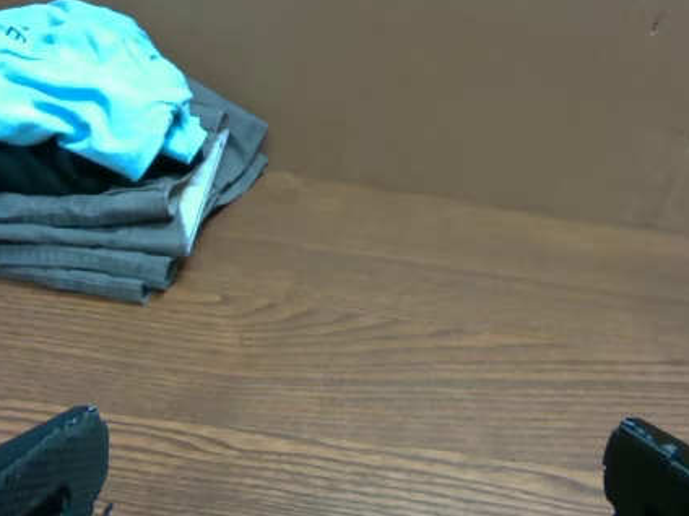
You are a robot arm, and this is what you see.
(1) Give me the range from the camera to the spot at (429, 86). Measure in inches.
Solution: About 21.7in from the camera.
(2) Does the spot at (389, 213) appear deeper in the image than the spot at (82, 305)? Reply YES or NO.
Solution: YES
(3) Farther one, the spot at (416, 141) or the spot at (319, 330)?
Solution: The more distant is the spot at (416, 141).
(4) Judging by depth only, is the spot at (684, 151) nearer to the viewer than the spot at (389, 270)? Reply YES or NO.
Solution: NO
